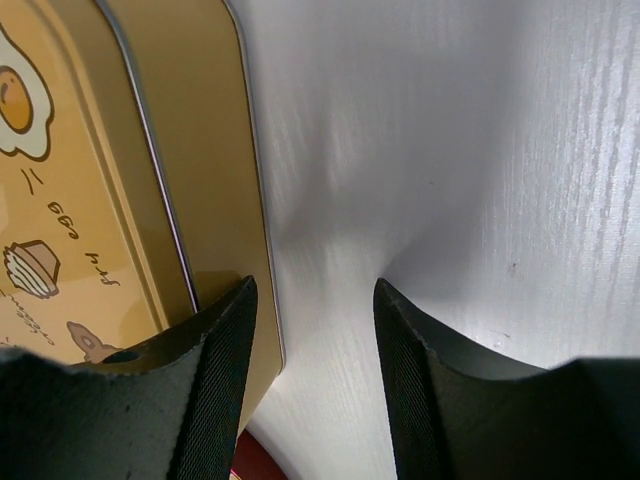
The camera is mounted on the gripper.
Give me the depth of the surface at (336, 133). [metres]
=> approximately 0.127 m
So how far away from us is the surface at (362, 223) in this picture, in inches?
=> approximately 5.5 in
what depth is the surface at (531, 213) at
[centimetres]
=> approximately 11.5 cm
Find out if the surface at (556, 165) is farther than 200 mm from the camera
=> no
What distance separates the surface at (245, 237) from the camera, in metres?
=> approximately 0.142 m
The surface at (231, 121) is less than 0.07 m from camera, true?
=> no
